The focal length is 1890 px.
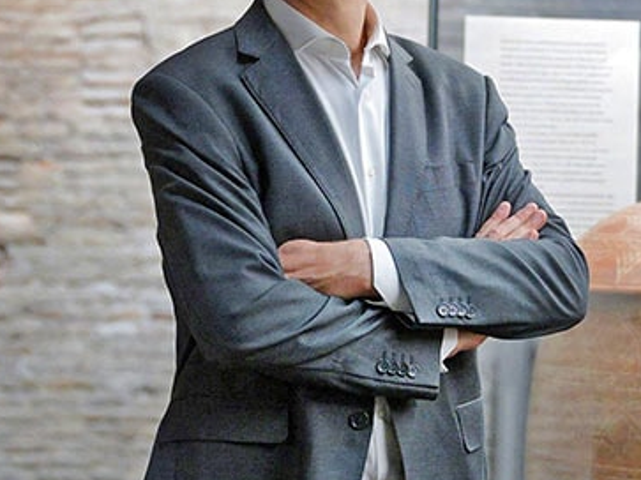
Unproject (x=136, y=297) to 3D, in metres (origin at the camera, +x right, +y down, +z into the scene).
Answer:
(-0.65, 0.20, 6.68)

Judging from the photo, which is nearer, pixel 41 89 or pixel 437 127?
pixel 437 127

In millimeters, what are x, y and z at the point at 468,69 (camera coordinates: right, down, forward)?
(195, -224, 2477)

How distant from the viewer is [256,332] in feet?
7.05

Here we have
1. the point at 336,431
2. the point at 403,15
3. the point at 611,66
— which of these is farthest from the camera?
the point at 403,15

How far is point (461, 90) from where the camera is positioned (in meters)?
2.43

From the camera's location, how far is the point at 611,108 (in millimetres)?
3273

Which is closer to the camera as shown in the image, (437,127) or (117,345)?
(437,127)

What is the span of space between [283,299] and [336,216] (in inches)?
6.7

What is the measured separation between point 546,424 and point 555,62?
2.20ft

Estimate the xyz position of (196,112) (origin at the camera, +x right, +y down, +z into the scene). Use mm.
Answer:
(-146, -151, 2231)

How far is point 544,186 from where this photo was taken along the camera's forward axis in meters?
3.43

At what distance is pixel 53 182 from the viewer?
6.68 m

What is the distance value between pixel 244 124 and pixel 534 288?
410 mm

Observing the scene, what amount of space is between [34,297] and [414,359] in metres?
4.60

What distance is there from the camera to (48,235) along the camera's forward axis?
6695 mm

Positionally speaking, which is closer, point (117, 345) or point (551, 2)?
point (551, 2)

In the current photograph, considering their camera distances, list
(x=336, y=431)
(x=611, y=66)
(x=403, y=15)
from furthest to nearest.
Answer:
(x=403, y=15), (x=611, y=66), (x=336, y=431)

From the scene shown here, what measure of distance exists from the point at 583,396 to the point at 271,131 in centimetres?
127

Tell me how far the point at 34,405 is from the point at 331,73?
4518mm

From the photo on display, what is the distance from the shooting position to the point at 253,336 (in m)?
2.15

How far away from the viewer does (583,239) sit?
130 inches

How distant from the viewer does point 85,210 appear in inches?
263
